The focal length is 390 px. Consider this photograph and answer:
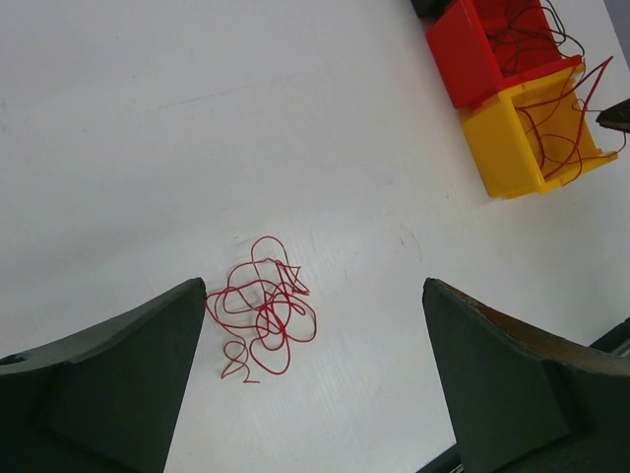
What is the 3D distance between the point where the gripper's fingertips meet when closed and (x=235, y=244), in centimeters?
23.6

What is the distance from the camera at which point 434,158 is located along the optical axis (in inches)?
18.16

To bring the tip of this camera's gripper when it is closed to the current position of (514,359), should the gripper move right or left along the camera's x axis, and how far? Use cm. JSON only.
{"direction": "right", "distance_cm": 4.3}

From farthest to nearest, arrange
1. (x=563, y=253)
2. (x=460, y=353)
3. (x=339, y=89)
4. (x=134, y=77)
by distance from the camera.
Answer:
1. (x=563, y=253)
2. (x=339, y=89)
3. (x=134, y=77)
4. (x=460, y=353)

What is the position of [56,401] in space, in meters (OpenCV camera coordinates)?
(-0.044, 0.027, 0.065)

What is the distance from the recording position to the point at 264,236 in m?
0.383

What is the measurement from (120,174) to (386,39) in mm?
334

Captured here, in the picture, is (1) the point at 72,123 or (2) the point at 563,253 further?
(2) the point at 563,253

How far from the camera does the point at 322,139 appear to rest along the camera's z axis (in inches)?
16.32

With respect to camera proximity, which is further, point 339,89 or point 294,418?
point 339,89

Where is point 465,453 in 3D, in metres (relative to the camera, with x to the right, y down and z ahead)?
(0.042, 0.060, 0.108)

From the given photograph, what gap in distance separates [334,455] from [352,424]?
3.5cm

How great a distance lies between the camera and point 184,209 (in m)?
0.360

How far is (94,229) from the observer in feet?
1.093

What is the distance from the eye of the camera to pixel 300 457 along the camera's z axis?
373 mm

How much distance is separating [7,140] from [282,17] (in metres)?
0.287

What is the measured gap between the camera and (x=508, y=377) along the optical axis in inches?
3.26

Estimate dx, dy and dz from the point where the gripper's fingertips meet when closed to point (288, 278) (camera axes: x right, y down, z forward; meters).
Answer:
(-0.027, 0.019, 0.237)

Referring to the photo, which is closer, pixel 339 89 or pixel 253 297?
pixel 253 297

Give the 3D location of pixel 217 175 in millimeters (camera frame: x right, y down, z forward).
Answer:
(-97, -64, 373)

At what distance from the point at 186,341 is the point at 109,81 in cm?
32.1

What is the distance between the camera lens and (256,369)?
36.7cm

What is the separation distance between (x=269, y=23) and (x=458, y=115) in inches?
9.83

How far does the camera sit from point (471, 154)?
18.91 inches

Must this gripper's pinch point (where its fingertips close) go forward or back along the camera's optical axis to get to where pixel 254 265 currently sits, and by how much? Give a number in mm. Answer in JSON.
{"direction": "forward", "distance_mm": 227}

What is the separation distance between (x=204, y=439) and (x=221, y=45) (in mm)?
378

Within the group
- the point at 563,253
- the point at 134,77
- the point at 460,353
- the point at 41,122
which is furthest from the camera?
the point at 563,253
